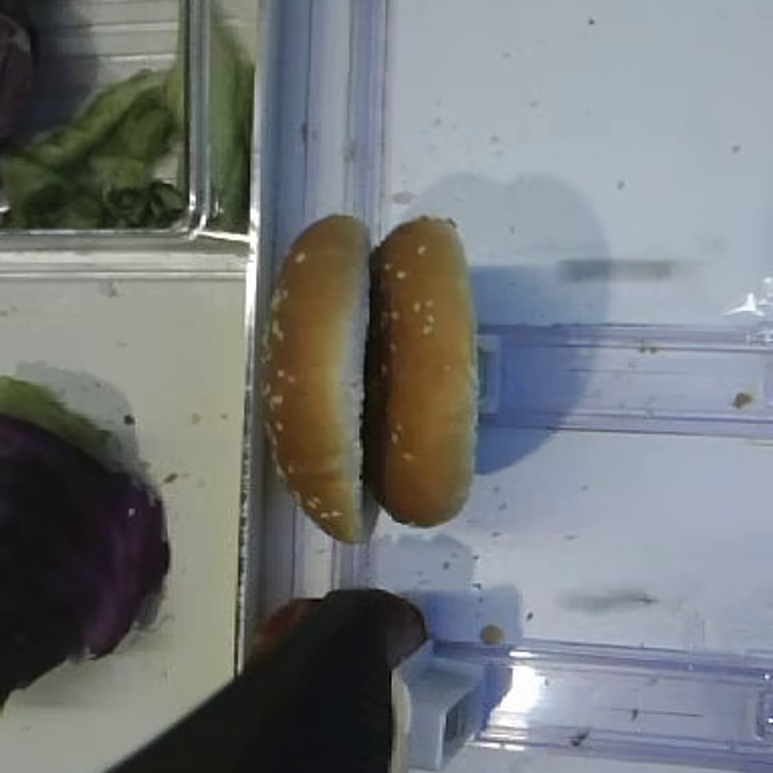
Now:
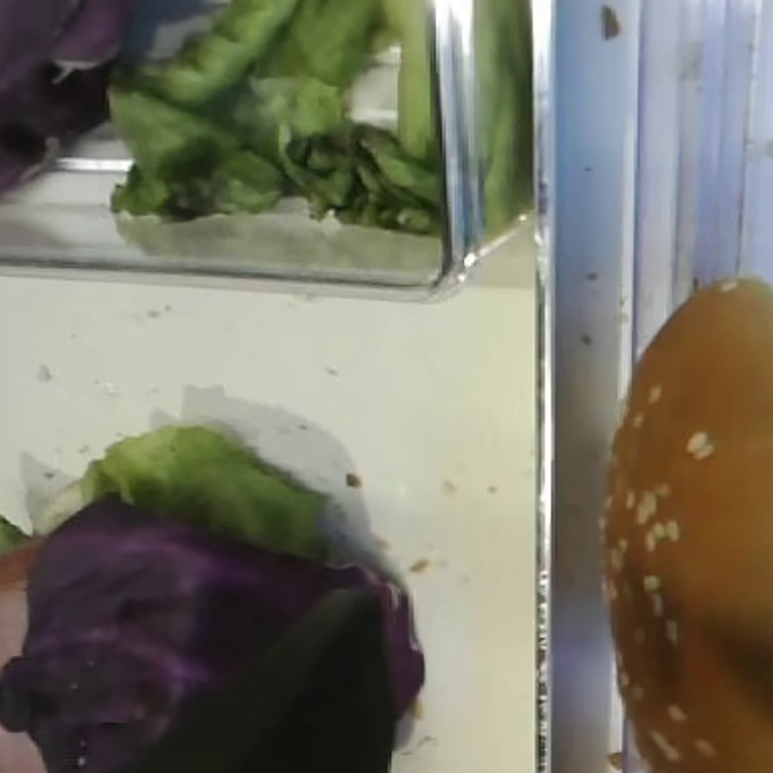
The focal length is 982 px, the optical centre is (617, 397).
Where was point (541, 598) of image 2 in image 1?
[246, 456]
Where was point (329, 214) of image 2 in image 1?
[130, 228]
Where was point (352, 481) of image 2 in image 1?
[128, 420]
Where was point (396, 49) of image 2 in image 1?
[180, 143]
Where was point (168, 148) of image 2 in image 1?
[32, 189]
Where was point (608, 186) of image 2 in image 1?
[304, 221]
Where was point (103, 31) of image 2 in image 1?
[3, 121]
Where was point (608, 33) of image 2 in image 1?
[304, 138]
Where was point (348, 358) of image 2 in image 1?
[134, 334]
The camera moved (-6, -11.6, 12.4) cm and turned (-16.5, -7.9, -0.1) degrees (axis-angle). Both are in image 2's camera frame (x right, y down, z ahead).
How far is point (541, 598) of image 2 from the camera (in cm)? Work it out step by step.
Same point in image 1: (246, 456)
Lens distortion: small
Without the rotation = (246, 456) rotated by (16.5, 7.9, 0.1) degrees = (388, 172)
Parallax in y = 172 - 598 = -426 px
Pixels from centre = 172 - 397 = -225 px
Depth = (focal length × move down - pixels from centre × move ahead) / parallax = (982 × (-11.6) - (-225) × 12.4) / (-426) = (-11391.2 - (-2790)) / (-426) = -8601.2 / (-426) = 20.2 cm
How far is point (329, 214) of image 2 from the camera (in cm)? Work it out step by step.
Same point in image 1: (130, 228)
Lens distortion: small
Without the rotation = (130, 228) rotated by (16.5, 7.9, 0.1) degrees = (253, -68)
Parallax in y = -68 - 214 = -282 px
Pixels from centre = -68 - 397 = -465 px
Depth = (focal length × move down - pixels from centre × move ahead) / parallax = (982 × (-11.6) - (-465) × 12.4) / (-282) = (-11391.2 - (-5766)) / (-282) = -5625.2 / (-282) = 19.9 cm
